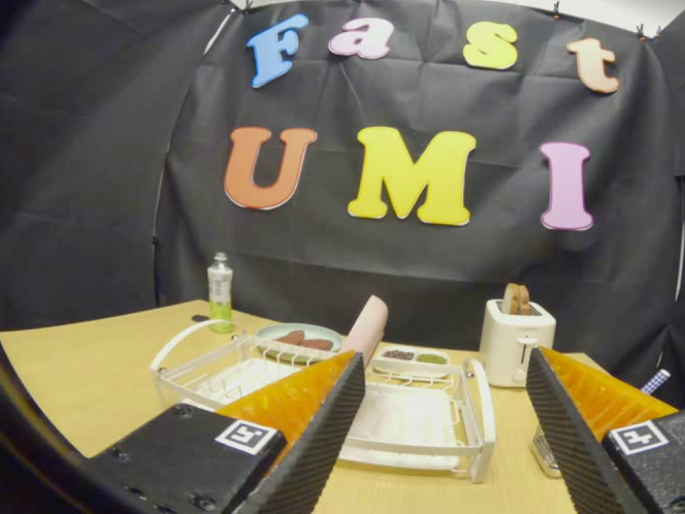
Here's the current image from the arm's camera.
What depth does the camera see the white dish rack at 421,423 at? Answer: 16 in.
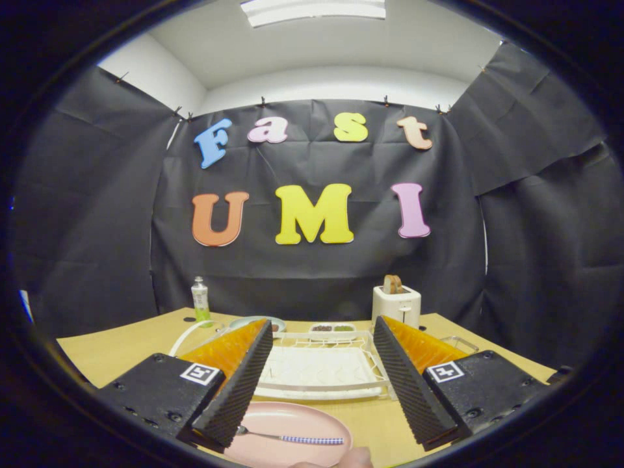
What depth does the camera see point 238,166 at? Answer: 38 in.
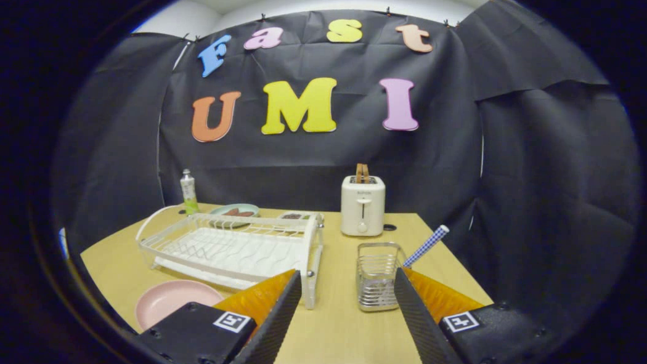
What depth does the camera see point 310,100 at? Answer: 32 in.
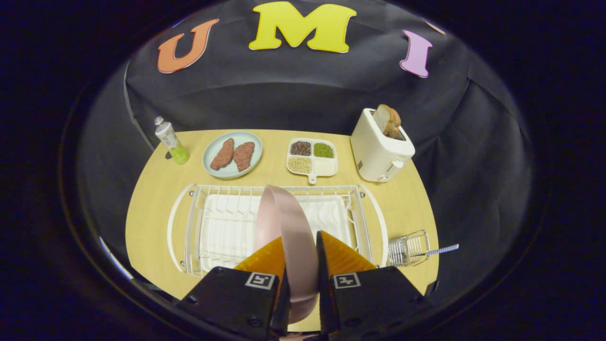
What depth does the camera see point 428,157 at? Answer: 29 in.
